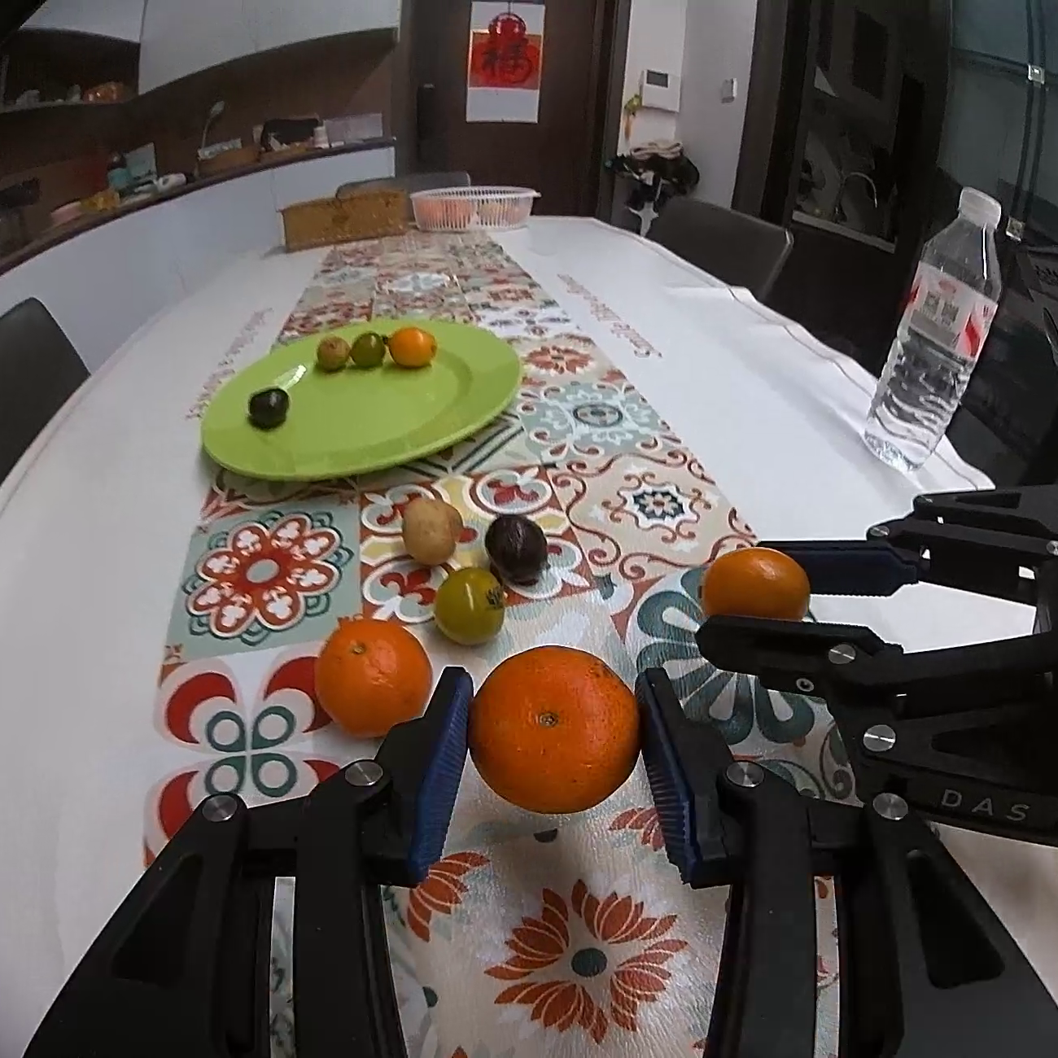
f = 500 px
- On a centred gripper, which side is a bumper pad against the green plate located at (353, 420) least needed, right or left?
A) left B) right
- B
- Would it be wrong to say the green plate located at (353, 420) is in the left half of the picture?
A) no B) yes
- A
